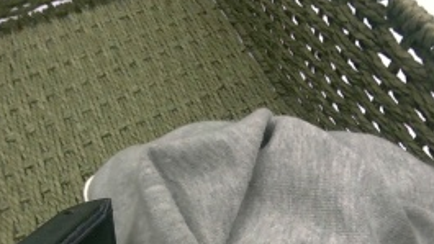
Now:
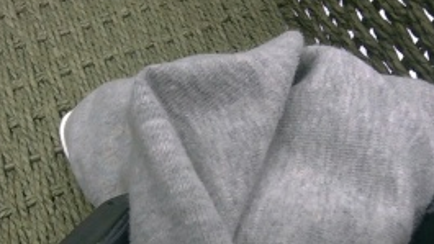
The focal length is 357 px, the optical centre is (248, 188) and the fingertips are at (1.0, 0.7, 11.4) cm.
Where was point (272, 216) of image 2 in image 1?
out of view
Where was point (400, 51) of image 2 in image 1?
[362, 107]
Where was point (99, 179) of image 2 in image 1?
[117, 232]
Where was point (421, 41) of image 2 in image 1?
[375, 99]
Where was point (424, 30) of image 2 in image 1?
[375, 91]
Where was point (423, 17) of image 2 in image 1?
[372, 81]
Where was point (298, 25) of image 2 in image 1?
[283, 87]
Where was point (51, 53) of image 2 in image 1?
[75, 128]
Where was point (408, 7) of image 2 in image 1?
[361, 74]
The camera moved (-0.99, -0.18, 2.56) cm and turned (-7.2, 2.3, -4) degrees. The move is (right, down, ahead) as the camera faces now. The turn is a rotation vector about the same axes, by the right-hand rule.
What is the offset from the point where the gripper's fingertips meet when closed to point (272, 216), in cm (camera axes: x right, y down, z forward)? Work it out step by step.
Same point in image 1: out of view, so can't triangulate
Estimated depth ≈ 7.8 cm
Right of the camera = (x − centre x) × depth ÷ focal length = (272 − 248) × 7.8 ÷ 357 = 0.5 cm
Down from the camera = (y − centre y) × depth ÷ focal length = (216 − 188) × 7.8 ÷ 357 = 0.6 cm
From the fingertips = (right, down, depth) − fingertips = (0.5, 0.6, 7.8) − (1.0, 0.7, 11.4) = (-0.5, -0.1, -3.6) cm
If I closed now, would that point be between the fingertips? maybe
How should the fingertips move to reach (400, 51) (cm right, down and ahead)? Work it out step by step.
Same point in image 1: (362, 107)
Lens distortion: small
Corrected for the turn = (362, 107) rotated by (7.2, -2.3, 4) degrees = (357, 68)
Parallax in x = 357 − 400 = -43 px
Pixels from centre = 357 − 248 = 109 px
Depth = (focal length × move right − pixels from centre × move ahead) ÷ parallax = (357 × (-0.99) − 109 × 2.56) ÷ (-43) = (-353.43 − 279.04) ÷ (-43) = -632.47 ÷ (-43) = 14.7 cm
Right of the camera = (x − centre x) × depth ÷ focal length = (400 − 248) × 14.7 ÷ 357 = 6.3 cm
Down from the camera = (y − centre y) × depth ÷ focal length = (51 − 188) × 14.7 ÷ 357 = -5.6 cm
From the fingertips = (right, down, depth) − fingertips = (6.3, -5.6, 14.7) − (1.0, 0.7, 11.4) = (5.3, -6.3, 3.3) cm
If I closed now, would that point be between the fingertips? no
